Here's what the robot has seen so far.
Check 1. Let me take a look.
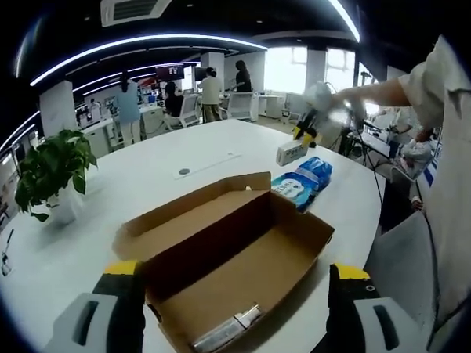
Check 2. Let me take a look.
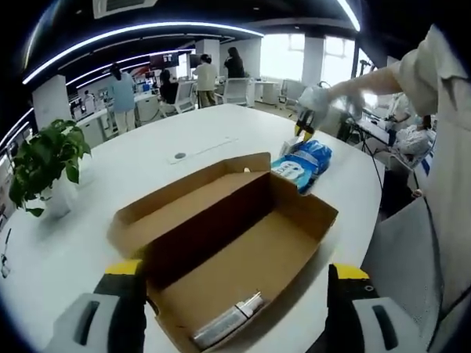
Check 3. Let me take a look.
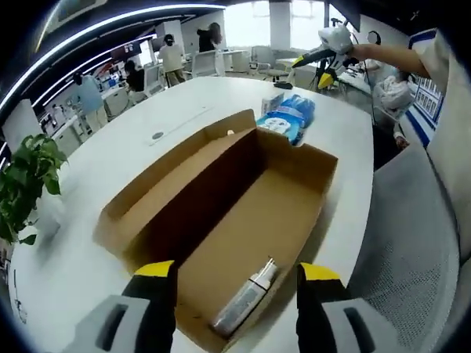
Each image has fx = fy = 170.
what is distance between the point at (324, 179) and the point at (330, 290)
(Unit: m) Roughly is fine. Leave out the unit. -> 0.2
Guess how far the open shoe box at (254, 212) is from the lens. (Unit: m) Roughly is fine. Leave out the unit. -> 0.3
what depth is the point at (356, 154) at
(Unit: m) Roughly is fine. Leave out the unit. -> 0.4
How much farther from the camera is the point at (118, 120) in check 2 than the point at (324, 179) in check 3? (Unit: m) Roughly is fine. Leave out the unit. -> 1.8
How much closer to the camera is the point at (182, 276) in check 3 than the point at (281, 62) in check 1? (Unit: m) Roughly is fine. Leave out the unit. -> 3.9
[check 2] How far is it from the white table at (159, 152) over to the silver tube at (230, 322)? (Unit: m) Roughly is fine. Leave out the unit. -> 0.6
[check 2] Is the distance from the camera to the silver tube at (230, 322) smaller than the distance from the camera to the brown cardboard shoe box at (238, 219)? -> Yes.
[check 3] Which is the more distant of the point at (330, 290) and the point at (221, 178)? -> point at (221, 178)
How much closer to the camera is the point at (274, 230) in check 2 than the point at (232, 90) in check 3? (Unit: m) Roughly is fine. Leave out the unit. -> 0.4
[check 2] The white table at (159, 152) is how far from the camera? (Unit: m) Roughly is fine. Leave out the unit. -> 0.6
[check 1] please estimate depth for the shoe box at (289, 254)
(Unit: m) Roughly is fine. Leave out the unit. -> 0.3
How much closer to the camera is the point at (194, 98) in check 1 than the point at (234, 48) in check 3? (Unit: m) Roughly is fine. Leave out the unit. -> 1.3
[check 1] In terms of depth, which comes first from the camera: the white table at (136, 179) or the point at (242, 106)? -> white table at (136, 179)
